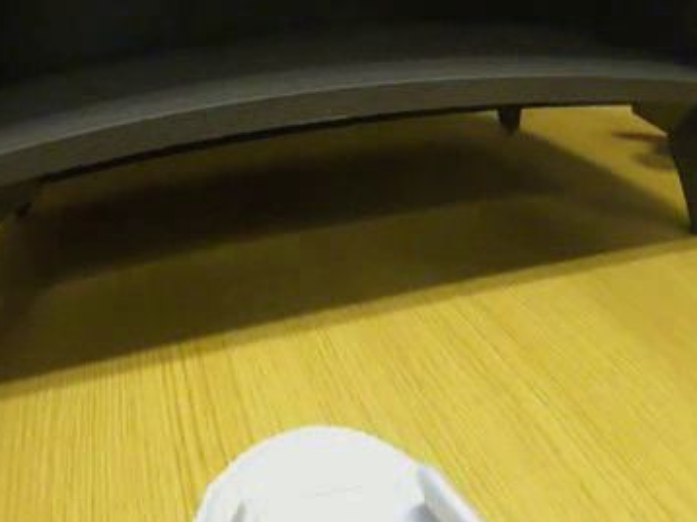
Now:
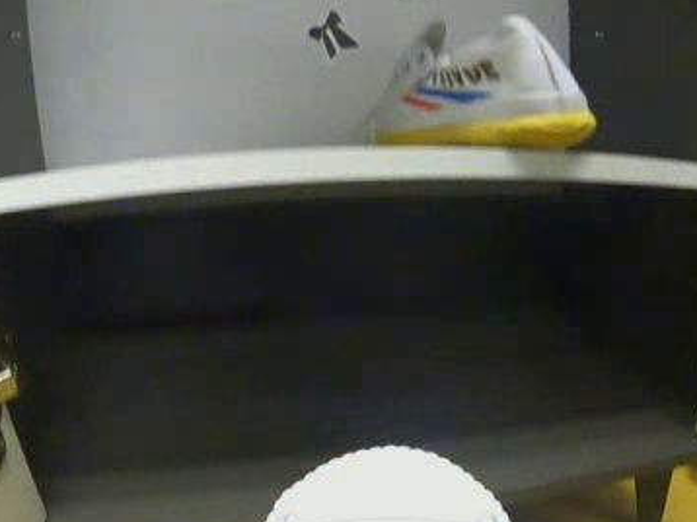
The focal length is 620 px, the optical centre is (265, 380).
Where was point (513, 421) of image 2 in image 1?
[504, 53]
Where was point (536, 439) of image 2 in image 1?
[535, 64]
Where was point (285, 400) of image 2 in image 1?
[211, 64]
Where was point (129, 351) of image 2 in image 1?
[29, 85]
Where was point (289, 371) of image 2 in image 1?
[216, 54]
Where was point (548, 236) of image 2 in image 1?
out of view
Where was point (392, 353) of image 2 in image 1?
[341, 38]
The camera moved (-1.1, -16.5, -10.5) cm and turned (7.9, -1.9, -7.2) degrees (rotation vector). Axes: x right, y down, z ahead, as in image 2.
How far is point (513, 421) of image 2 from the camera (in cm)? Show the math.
In image 1: (504, 53)
Lens distortion: too large to triangulate
Depth ≈ 38.3 cm
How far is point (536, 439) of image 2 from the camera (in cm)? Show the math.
In image 1: (535, 64)
Lens distortion: too large to triangulate
Depth ≈ 36.4 cm
